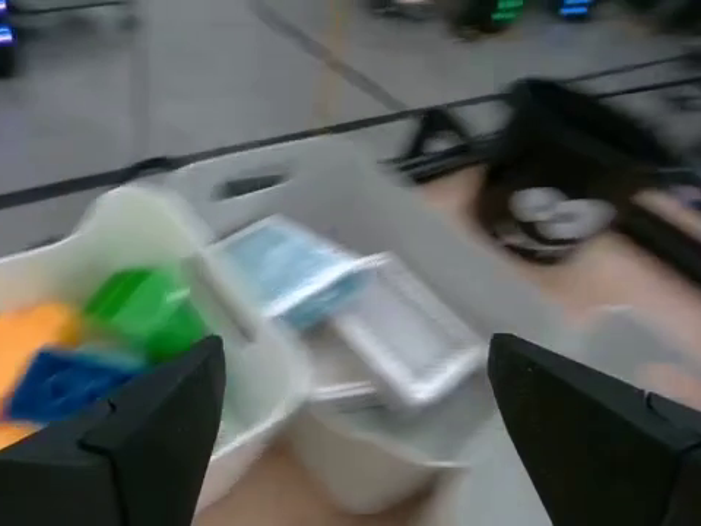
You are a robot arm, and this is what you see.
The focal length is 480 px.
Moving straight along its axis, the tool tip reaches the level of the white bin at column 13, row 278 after 0.107 m.
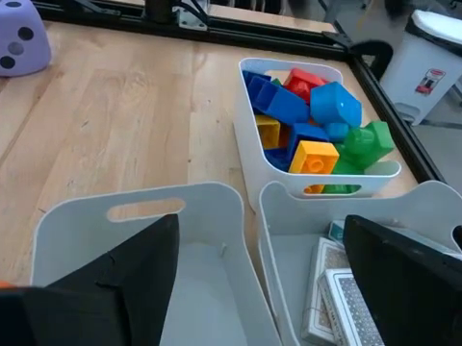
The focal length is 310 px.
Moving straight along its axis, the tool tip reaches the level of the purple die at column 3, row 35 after 0.303 m.
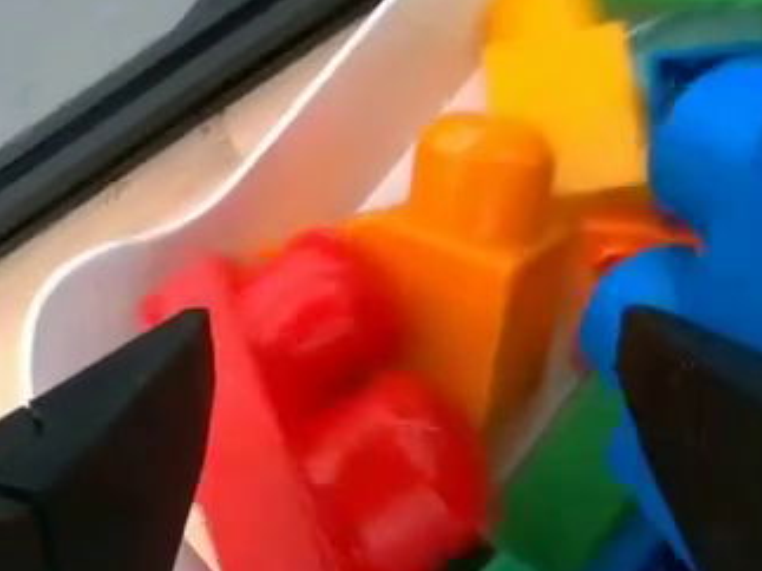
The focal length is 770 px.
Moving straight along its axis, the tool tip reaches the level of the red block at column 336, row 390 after 0.015 m.
